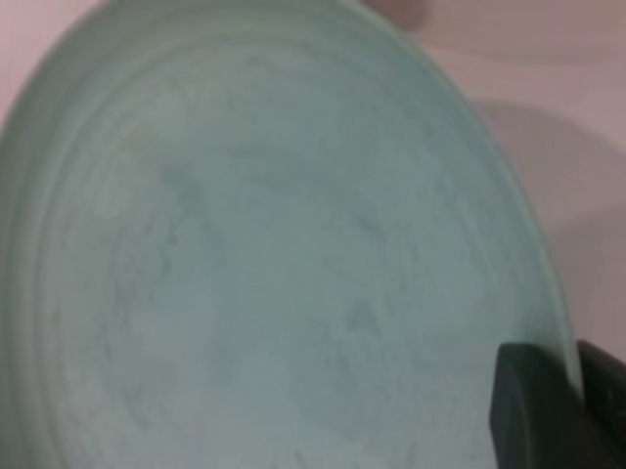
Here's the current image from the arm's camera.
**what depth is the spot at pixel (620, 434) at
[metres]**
0.106

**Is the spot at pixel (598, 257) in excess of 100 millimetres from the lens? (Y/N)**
Y.

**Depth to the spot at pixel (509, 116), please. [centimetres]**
25.0

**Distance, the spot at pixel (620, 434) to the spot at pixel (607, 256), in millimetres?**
130

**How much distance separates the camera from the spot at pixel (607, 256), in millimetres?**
220

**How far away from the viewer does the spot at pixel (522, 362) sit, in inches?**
4.5

